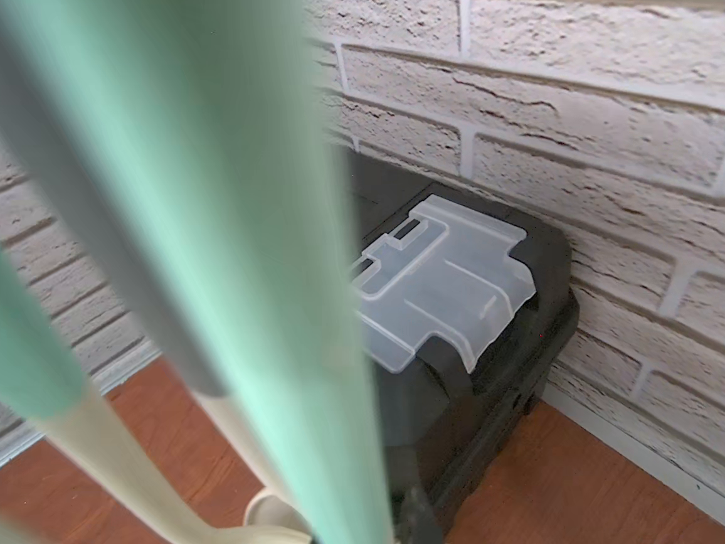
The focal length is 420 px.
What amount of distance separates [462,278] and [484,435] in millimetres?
91

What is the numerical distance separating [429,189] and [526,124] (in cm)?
8.8

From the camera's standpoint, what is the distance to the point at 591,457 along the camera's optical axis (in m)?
0.344

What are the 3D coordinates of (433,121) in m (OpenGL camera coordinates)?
(0.056, 0.110, -0.327)

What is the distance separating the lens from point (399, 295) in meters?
0.254

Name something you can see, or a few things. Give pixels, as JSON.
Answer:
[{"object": "mint-handled utensil", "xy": [243, 268]}]

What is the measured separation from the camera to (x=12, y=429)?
510mm

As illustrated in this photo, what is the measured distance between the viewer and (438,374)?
216 mm

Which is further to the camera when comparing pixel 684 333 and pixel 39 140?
pixel 684 333

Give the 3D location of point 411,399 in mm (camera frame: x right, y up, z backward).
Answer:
(25, -59, -209)

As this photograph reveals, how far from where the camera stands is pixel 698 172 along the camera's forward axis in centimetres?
21.0

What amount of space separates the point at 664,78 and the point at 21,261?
573mm

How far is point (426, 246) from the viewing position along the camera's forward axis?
11.07 inches

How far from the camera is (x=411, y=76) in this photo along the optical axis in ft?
1.045

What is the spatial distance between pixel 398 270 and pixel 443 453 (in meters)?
0.104

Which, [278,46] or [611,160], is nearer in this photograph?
[278,46]

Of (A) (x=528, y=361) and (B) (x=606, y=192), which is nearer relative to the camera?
(B) (x=606, y=192)

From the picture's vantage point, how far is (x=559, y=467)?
34.2 centimetres
